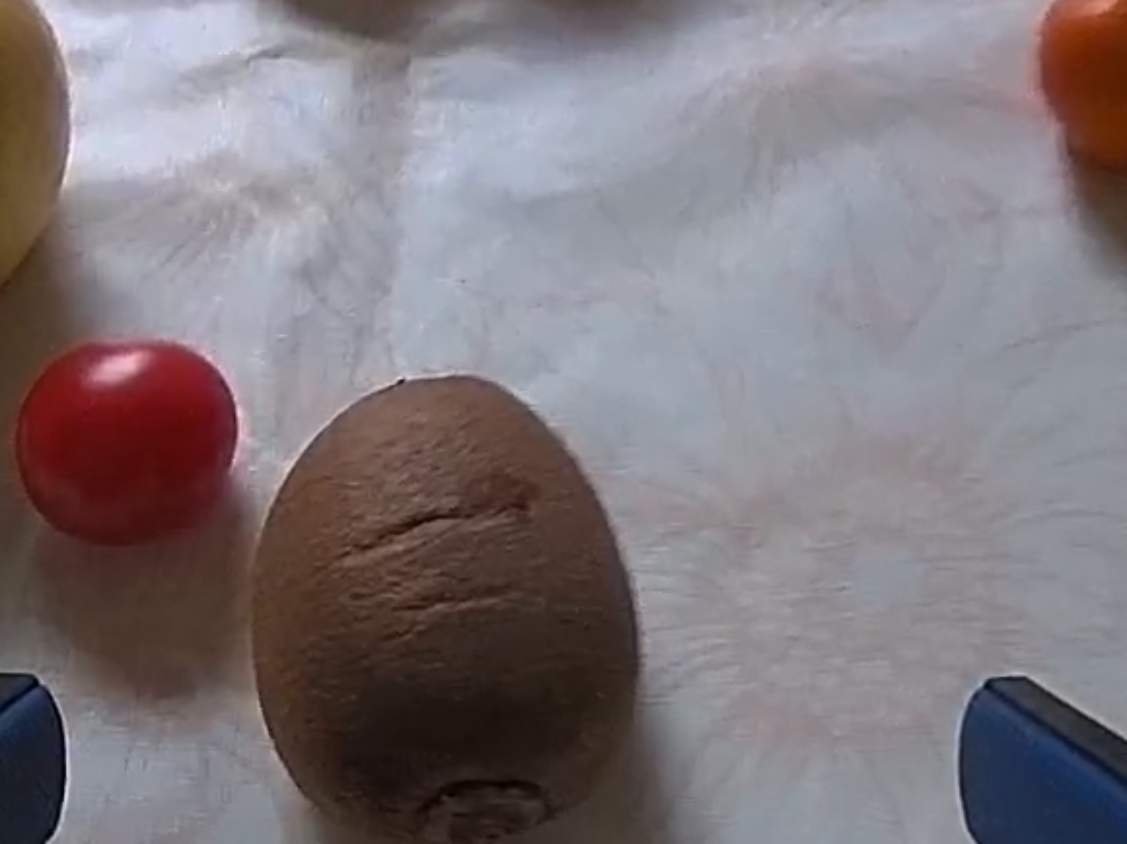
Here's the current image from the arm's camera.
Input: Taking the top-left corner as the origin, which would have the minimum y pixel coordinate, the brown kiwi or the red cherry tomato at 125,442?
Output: the red cherry tomato
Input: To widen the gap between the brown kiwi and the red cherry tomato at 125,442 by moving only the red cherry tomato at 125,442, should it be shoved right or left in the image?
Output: left
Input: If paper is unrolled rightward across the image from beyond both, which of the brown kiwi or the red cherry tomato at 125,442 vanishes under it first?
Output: the red cherry tomato
